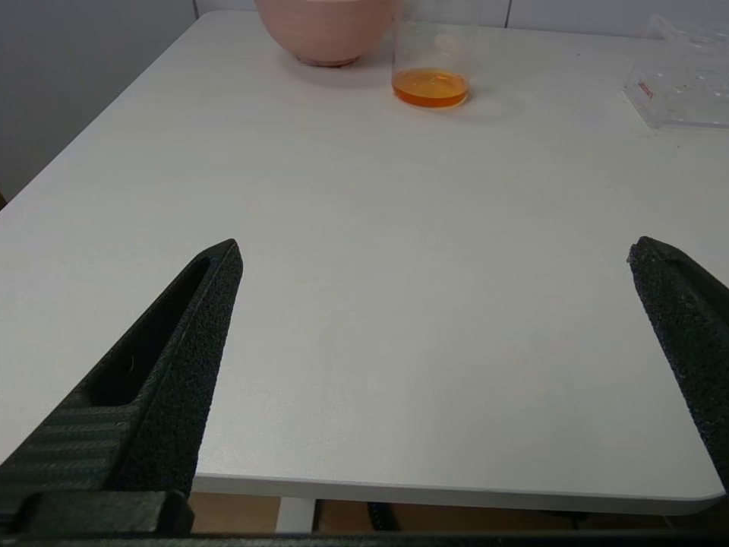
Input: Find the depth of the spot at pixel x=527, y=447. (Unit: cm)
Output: 21 cm
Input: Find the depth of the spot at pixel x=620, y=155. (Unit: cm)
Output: 39 cm
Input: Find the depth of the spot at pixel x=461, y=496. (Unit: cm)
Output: 20 cm
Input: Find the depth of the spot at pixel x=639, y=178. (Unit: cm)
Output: 37 cm
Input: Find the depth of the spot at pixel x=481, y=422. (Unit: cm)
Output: 22 cm
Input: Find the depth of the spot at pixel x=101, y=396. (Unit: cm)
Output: 8 cm
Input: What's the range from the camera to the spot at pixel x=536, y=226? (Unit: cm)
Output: 33 cm
